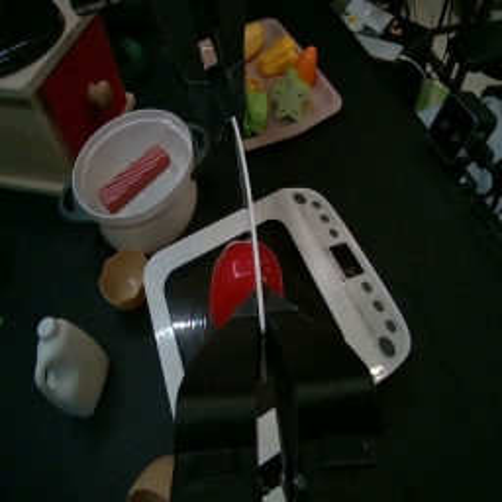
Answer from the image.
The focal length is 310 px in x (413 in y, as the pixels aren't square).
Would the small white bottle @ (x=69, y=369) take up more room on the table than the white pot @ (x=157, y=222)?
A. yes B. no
B
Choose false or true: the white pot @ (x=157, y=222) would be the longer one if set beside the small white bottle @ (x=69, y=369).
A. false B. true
B
